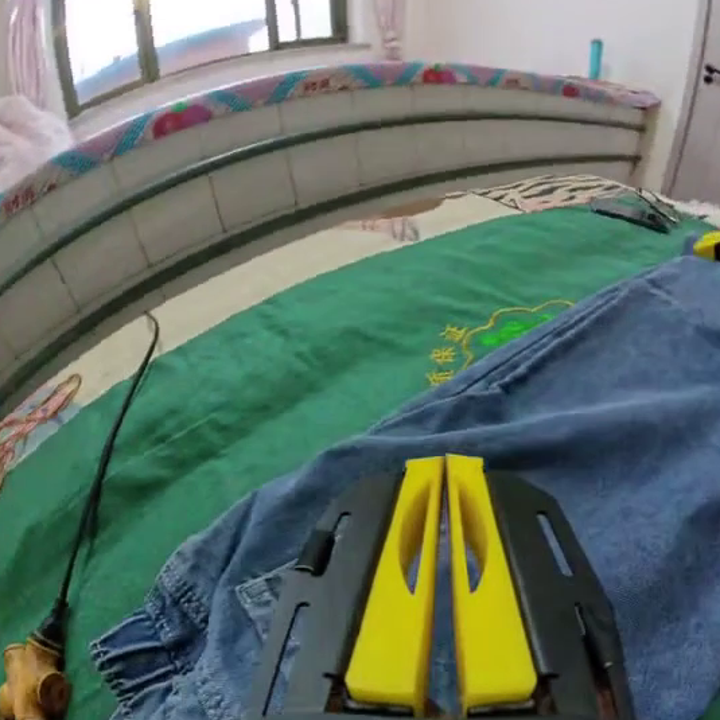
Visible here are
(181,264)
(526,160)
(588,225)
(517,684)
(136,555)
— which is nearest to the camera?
(517,684)

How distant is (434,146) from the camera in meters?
1.328

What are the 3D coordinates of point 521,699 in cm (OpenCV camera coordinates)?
(2.6, 5.8, 4.3)

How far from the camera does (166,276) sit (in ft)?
3.489

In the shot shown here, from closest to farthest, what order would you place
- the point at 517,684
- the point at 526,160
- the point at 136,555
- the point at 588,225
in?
the point at 517,684 < the point at 136,555 < the point at 588,225 < the point at 526,160

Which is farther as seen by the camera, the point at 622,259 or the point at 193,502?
the point at 622,259

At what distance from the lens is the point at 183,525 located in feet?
1.011

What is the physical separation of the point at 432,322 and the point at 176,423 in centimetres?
31.2

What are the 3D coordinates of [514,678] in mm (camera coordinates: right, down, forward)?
(25, 55, 46)

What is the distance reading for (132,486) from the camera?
350mm

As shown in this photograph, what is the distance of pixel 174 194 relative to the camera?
0.972m

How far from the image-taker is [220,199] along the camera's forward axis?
1057 millimetres

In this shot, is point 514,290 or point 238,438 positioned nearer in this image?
point 238,438

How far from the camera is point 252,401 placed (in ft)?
1.326

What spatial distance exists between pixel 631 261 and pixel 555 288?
0.220m

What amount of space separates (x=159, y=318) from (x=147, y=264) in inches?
20.40

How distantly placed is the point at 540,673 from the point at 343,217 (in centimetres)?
137.3

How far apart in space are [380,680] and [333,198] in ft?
4.398

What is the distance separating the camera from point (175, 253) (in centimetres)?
106.0

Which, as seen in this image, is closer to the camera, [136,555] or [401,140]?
[136,555]

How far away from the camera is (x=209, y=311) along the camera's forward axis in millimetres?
591

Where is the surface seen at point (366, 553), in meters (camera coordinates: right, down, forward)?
(0.000, 0.044, 0.080)

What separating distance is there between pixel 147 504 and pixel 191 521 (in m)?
0.068
